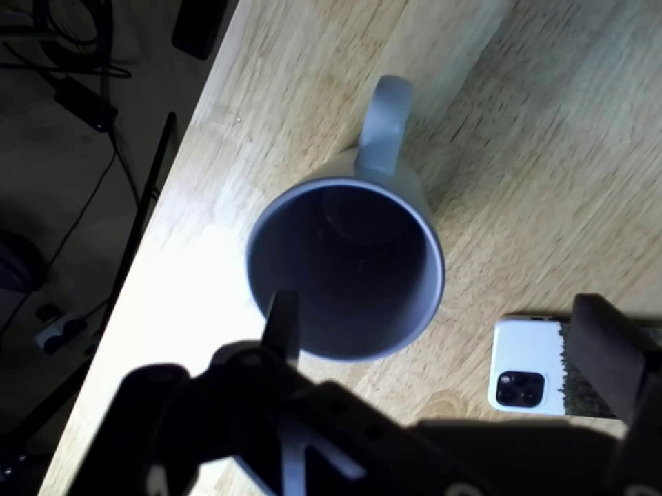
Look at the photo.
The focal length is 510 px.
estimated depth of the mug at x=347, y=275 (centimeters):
29.6
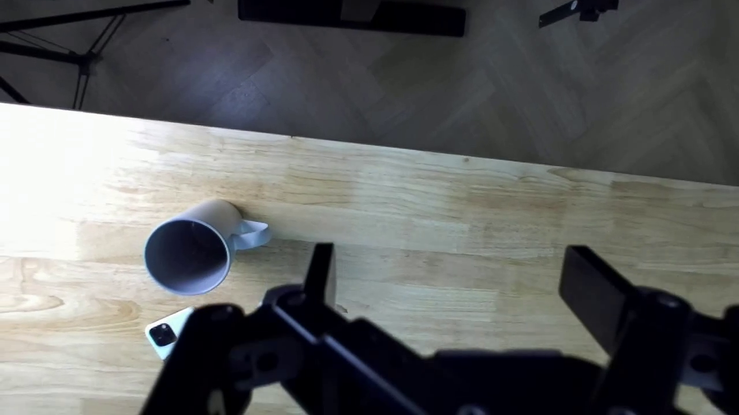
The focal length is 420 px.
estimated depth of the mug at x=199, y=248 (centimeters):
54.1
